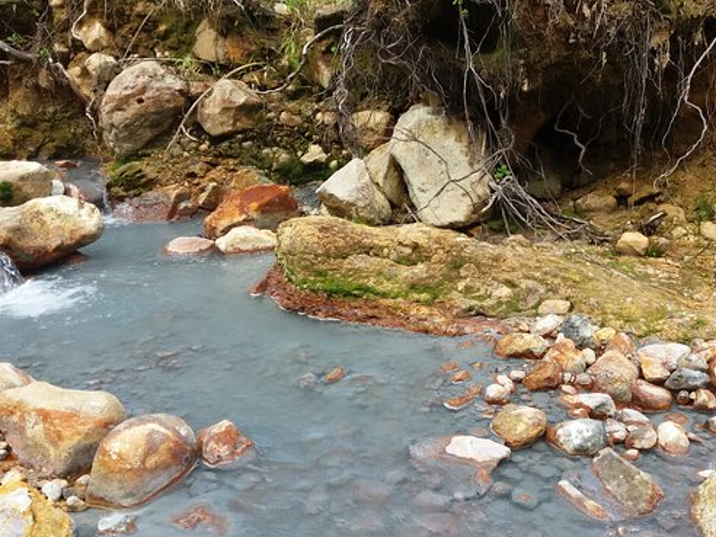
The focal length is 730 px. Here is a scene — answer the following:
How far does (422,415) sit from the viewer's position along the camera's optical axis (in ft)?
9.55

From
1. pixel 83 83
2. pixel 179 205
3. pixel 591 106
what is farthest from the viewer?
pixel 83 83

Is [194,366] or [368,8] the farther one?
[368,8]

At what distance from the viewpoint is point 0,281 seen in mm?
4611

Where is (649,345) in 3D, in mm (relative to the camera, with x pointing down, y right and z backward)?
(341, 1291, -3253)

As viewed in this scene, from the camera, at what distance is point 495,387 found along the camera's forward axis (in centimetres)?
299

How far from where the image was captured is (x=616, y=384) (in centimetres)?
295

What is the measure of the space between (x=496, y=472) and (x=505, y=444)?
0.52ft

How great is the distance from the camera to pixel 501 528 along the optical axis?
7.48 ft

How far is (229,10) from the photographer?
688 centimetres

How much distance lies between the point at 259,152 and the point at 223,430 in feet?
13.3

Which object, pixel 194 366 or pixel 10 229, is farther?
pixel 10 229

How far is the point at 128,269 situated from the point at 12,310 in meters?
0.83

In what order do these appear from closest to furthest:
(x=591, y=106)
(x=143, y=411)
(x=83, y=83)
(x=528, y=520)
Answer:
(x=528, y=520), (x=143, y=411), (x=591, y=106), (x=83, y=83)

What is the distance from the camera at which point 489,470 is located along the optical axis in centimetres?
253

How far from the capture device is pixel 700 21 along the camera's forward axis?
3.96 meters

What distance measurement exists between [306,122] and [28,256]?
2668 mm

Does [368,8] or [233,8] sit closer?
[368,8]

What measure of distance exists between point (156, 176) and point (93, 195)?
0.57m

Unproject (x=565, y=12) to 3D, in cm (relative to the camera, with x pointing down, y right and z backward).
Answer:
(-141, 114, -397)

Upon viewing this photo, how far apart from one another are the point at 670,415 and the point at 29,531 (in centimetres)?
228

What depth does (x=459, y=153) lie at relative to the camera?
15.4ft

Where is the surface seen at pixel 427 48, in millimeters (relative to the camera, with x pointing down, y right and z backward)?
(-1429, 449, -4701)
